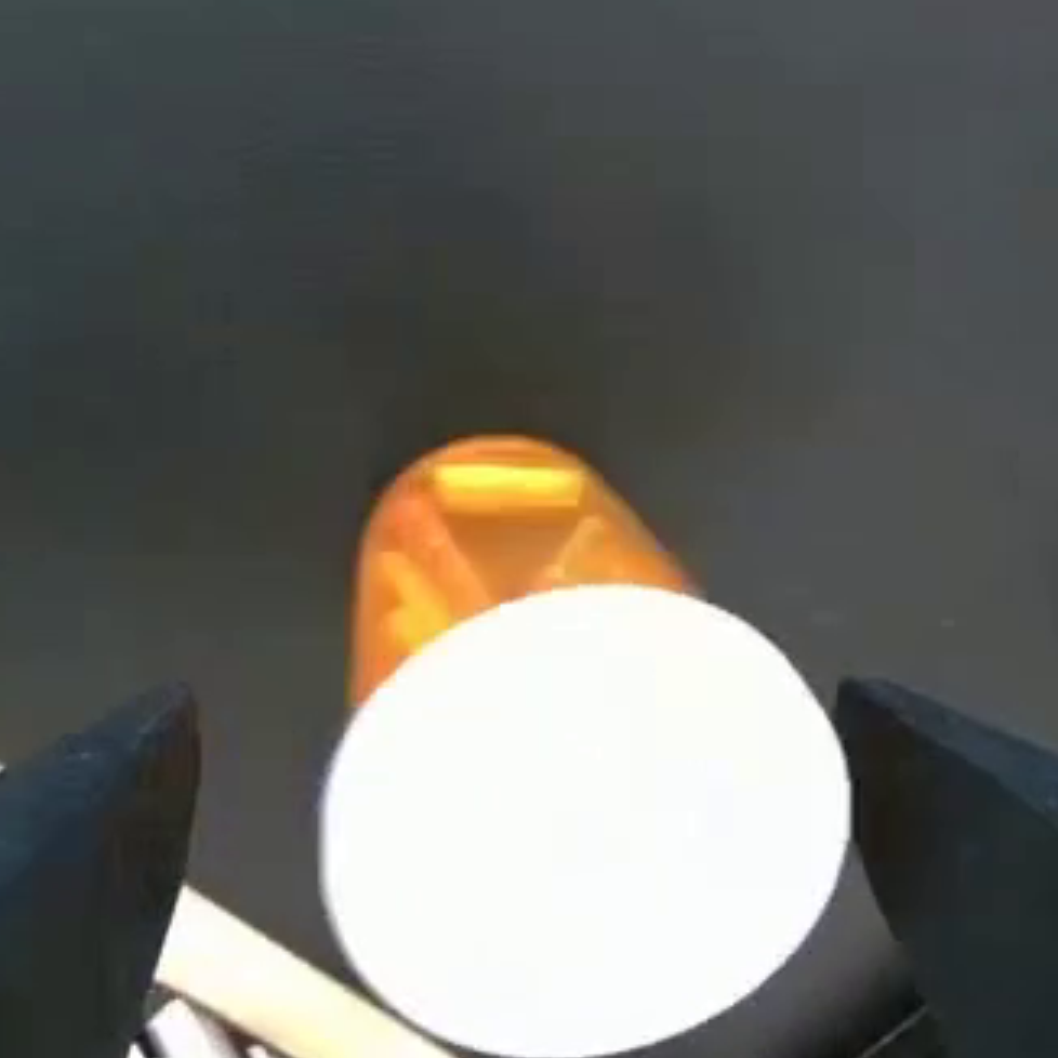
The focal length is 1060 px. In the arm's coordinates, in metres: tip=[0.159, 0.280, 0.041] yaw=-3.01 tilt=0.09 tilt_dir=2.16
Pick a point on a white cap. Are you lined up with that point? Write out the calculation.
White cap: pixel (585, 816)
Going straight down, the gripper lands at: (548, 745)
Offset right in the picture ~ 0.002 m
Offset up in the picture ~ 0.001 m
Picture right, in the arm's axes = (cos(yaw), sin(yaw)) = (cos(-3.01), sin(-3.01)) = (-0.991, -0.131)
Picture up, in the arm's axes = (-sin(yaw), cos(yaw)) = (0.131, -0.991)
Move = offset right * picture right + offset up * picture up = 0.002 * (-0.991, -0.131) + 0.001 * (0.131, -0.991) = (-0.002, -0.001) m
New position = tip + move = (0.159, 0.280) + (-0.002, -0.001) = (0.157, 0.279) m
Distance to move = sqrt((-0.002)**2 + (-0.001)**2) = 0.002 m
Lined up (within 0.02 m)? 0.002 < 0.02, so yes
